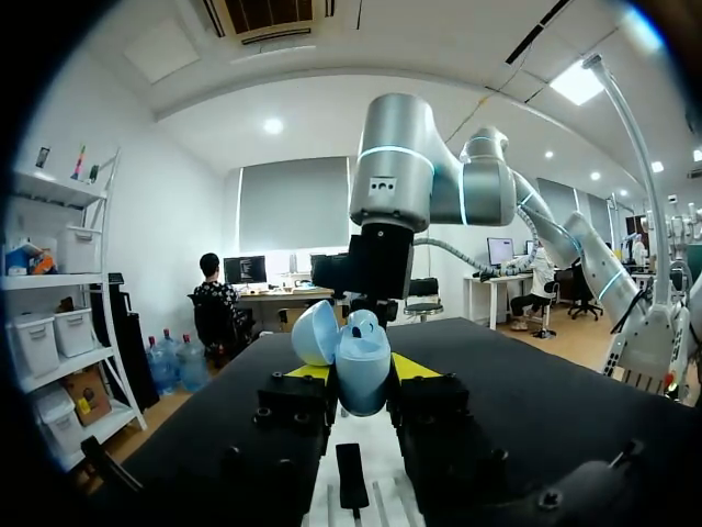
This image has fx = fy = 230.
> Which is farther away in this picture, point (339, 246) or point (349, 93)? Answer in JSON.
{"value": "point (339, 246)"}
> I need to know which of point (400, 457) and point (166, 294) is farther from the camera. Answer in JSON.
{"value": "point (166, 294)"}
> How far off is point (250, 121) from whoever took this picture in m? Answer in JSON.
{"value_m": 1.79}
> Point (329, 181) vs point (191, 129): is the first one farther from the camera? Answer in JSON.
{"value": true}
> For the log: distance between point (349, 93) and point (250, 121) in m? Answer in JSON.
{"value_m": 1.03}
